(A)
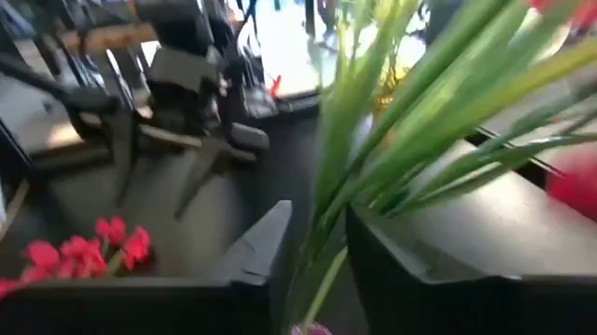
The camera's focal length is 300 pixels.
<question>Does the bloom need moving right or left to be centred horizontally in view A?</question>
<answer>Right</answer>
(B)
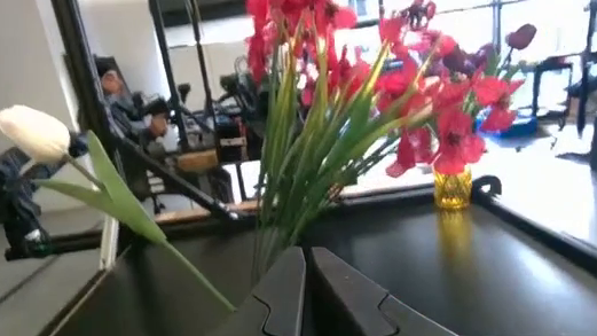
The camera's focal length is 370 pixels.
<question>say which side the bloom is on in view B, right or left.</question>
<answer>Left</answer>
